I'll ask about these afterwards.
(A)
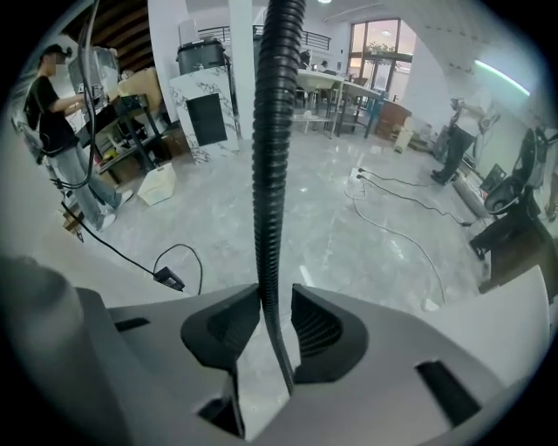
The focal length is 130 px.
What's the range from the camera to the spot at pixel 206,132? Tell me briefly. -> It's about 95.8 centimetres away.
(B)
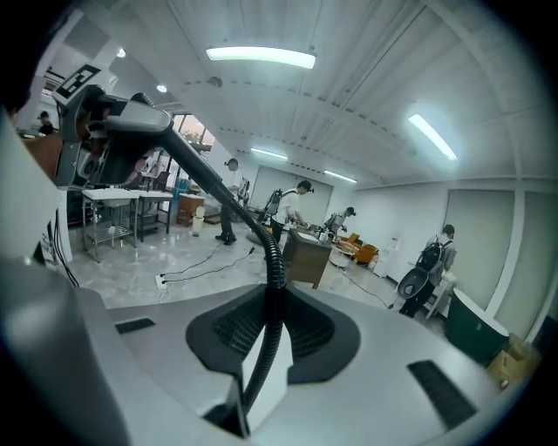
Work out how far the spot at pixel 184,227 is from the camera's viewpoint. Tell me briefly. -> Approximately 280.6 centimetres.
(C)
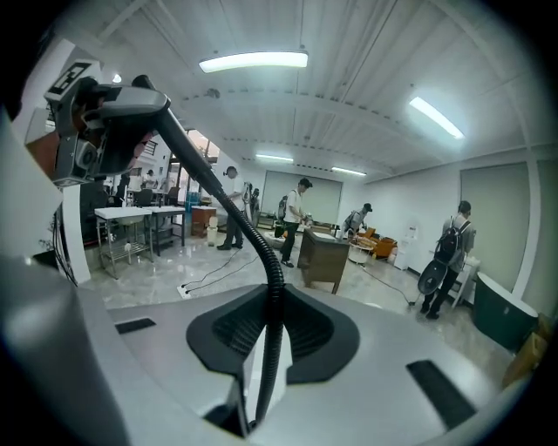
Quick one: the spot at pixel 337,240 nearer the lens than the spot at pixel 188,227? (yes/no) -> Yes
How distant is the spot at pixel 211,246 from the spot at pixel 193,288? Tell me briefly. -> Estimated: 151.9 centimetres.
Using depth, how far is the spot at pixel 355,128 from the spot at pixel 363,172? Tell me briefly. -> It comes to 201.5 centimetres.
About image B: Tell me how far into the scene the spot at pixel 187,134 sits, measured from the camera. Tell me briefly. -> 495.8 centimetres, roughly.
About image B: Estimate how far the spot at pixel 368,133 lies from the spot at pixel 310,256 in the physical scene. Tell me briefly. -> Approximately 222.4 centimetres.
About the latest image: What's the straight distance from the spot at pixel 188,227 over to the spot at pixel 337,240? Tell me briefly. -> About 412.3 centimetres apart.
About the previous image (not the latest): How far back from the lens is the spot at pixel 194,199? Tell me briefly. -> It's 296.5 centimetres away.
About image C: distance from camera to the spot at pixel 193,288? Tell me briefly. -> The spot at pixel 193,288 sits about 130.2 centimetres away.
